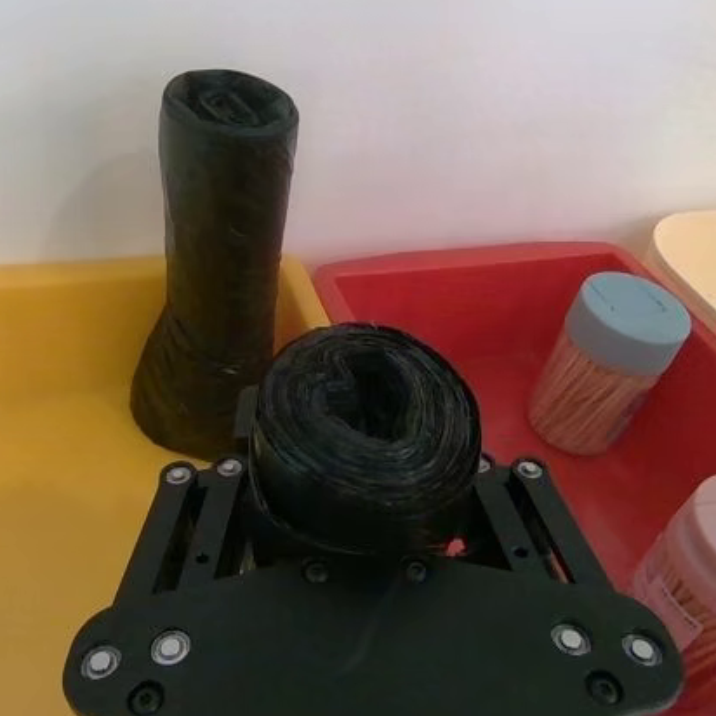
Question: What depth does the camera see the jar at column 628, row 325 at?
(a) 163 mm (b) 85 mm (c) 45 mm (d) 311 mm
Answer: d

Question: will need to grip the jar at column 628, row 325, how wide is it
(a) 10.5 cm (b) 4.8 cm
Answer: b

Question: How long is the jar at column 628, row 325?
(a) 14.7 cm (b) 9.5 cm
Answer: b

